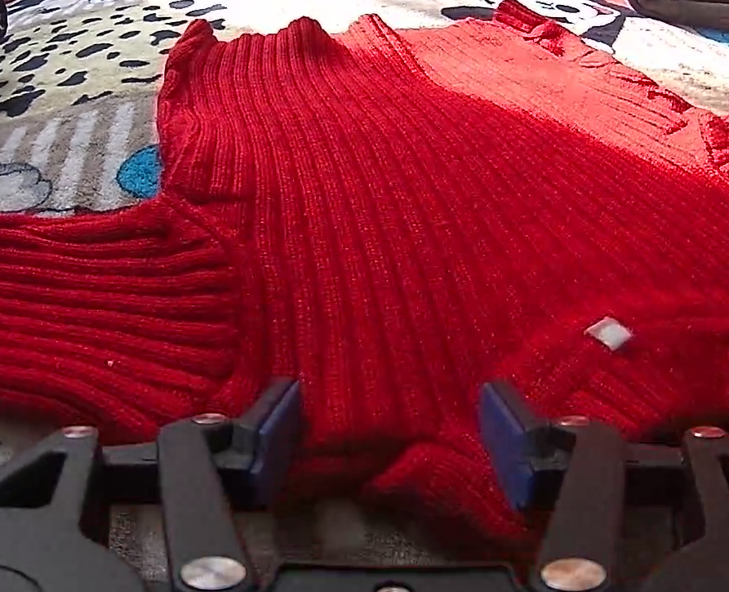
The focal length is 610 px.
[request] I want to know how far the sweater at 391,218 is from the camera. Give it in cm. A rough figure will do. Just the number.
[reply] 22
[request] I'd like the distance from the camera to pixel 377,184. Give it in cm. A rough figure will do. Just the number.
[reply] 24
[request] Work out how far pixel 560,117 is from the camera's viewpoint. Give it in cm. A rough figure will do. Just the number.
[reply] 29
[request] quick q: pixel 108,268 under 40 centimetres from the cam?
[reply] yes
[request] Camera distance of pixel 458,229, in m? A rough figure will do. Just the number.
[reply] 0.22
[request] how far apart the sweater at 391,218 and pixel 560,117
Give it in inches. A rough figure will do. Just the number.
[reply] 5
